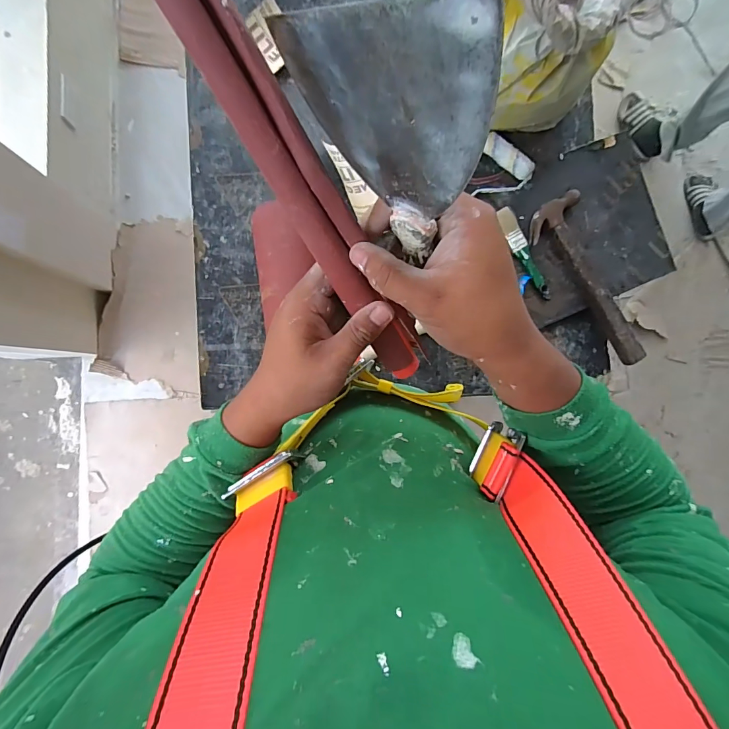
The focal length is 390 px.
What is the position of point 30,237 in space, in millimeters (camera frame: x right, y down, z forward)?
(-879, -334, 1027)

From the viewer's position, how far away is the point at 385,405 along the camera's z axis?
0.40m

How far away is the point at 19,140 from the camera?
1.03 m

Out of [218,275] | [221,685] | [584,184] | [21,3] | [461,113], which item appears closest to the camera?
[461,113]

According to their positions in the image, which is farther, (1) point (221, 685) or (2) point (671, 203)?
(2) point (671, 203)

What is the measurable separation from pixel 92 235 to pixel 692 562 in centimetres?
152.5

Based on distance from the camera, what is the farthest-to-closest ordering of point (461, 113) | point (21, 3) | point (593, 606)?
point (21, 3), point (593, 606), point (461, 113)

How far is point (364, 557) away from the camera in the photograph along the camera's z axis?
0.25m

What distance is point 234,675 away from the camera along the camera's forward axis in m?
0.19

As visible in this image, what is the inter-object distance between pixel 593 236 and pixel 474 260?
0.66 meters

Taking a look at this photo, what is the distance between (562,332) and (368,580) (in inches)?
26.95

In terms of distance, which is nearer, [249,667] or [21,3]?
[249,667]

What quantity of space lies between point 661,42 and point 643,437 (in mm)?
2240

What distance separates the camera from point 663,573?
26.6 centimetres

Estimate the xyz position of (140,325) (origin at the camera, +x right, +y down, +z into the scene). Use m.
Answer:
(-0.782, -0.137, 1.364)

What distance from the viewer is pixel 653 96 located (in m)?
1.69

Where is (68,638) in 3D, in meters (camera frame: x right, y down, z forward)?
(-0.194, 0.180, 0.256)

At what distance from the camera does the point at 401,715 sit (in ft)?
0.57

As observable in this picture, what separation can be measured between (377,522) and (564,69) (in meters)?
0.69

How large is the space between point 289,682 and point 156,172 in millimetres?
1664

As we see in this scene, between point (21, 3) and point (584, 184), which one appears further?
point (21, 3)

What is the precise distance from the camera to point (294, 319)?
282mm

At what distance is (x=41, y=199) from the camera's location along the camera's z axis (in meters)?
1.04
